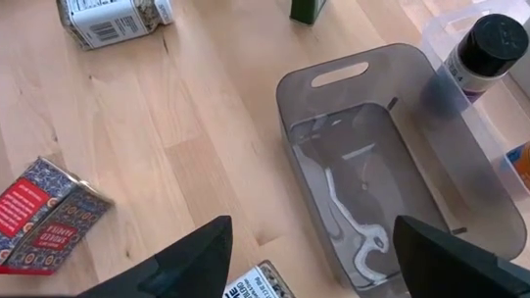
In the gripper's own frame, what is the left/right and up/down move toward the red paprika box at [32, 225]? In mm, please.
left: 195 millimetres, down: 57 millimetres

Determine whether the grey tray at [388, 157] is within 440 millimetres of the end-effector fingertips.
yes

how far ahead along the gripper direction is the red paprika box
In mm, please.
105 millimetres

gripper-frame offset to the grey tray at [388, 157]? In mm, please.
right: 95 millimetres, down: 41 millimetres, forward: 223 millimetres

